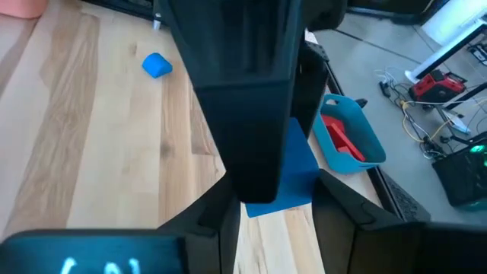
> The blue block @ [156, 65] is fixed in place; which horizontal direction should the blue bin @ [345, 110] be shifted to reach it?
left
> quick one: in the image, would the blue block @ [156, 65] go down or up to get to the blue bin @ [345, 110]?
down
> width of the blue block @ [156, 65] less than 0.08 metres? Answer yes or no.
yes
